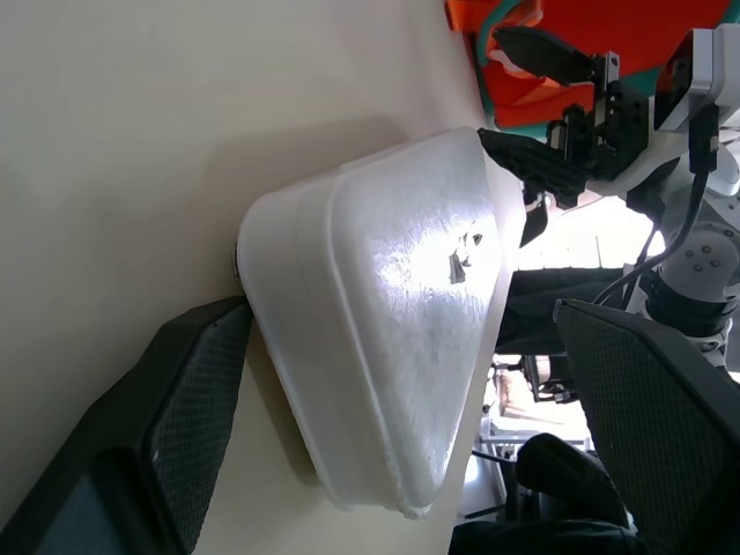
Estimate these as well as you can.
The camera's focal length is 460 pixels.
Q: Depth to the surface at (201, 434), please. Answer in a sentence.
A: From the viewpoint of this photo, the surface at (201, 434) is 2.8 in away.
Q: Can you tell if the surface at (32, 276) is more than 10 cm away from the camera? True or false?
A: False.
